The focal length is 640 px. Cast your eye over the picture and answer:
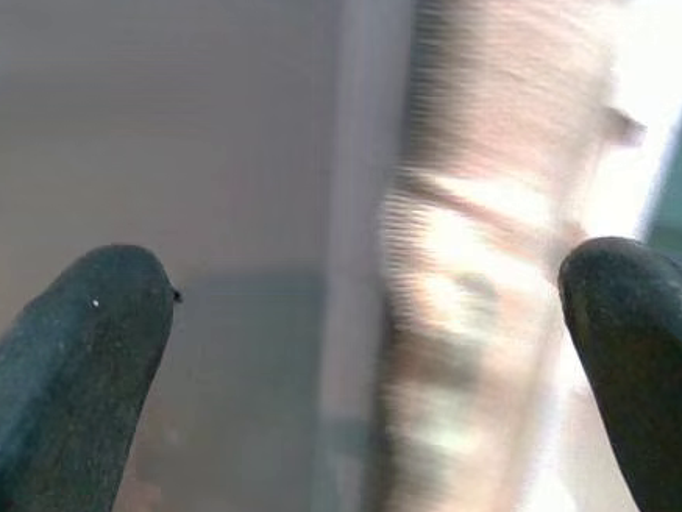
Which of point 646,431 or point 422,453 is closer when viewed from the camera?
point 646,431

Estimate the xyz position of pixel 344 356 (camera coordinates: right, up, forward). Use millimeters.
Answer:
(1, -34, 220)

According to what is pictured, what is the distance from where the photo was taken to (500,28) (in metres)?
0.163

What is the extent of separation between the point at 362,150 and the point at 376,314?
0.054m

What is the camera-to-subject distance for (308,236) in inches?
8.05

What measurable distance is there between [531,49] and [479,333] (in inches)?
3.51

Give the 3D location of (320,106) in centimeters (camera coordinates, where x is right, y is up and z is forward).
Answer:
(-0.6, 4.3, 18.0)

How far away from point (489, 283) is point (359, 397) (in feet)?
0.199

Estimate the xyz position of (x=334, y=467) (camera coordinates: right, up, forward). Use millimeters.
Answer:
(-3, -79, 242)

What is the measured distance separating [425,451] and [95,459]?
163mm

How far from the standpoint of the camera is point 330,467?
0.244 m

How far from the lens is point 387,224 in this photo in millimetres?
190

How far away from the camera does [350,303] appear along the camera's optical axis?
208mm

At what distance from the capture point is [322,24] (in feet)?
0.543

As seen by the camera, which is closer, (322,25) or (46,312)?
(46,312)

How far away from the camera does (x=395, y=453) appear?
0.737 feet

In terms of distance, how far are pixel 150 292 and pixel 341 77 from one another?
0.337 ft

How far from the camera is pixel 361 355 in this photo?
21.6 cm

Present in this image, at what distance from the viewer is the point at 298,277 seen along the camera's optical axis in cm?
21.4

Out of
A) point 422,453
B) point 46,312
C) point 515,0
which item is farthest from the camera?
point 422,453

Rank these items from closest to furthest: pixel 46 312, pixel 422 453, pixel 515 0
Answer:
1. pixel 46 312
2. pixel 515 0
3. pixel 422 453

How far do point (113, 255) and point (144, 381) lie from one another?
0.019m

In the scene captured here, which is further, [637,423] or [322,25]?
[322,25]
